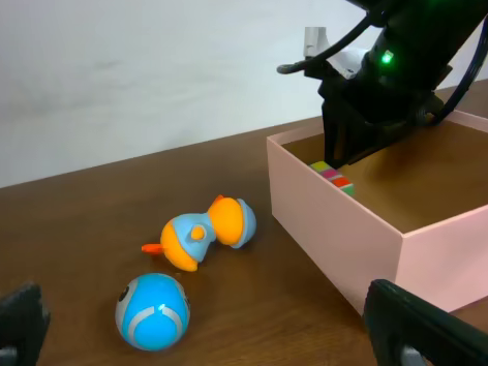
To reach the orange-and-blue duck toy located at (224, 225) in this image, which way should the blue ball toy located at (153, 304) go vertically? Format: JSON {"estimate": "up"}
In image terms, is the needed movement of the blue ball toy located at (153, 304) to the left or to the right to align it with the gripper? Format: JSON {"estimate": "right"}
what side of the gripper is the orange-and-blue duck toy located at (224, 225) on, horizontally speaking, in this image? Format: JSON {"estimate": "right"}
